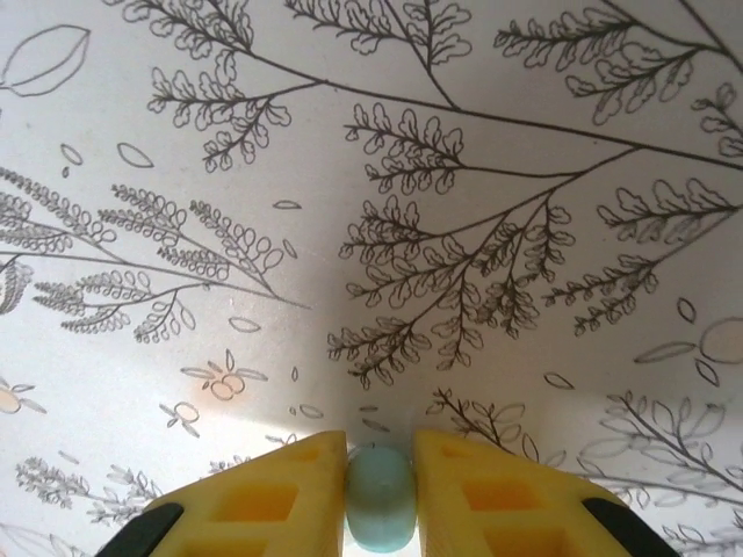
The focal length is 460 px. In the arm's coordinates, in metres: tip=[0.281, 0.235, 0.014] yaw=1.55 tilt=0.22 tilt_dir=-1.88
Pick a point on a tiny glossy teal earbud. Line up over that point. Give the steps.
Tiny glossy teal earbud: pixel (382, 508)
Where the gripper would land: (380, 450)
Error right in the image ≈ 0.002 m
Error up in the image ≈ -0.002 m
Image right, in the arm's axes = (cos(yaw), sin(yaw)) = (cos(1.55), sin(1.55)) = (0.021, 1.000)
Image up, in the arm's axes = (-sin(yaw), cos(yaw)) = (-1.000, 0.021)
Move = error right * image right + error up * image up = 0.002 * (0.021, 1.000) + (-0.002) * (-1.000, 0.021) = (0.002, 0.002) m
Target = tip + move = (0.281, 0.235) + (0.002, 0.002) = (0.283, 0.237) m
Length of the move = sqrt(0.002^2 + 0.002^2) = 0.003 m
Lined up before the move (within 0.02 m)? 0.003 < 0.02, so yes
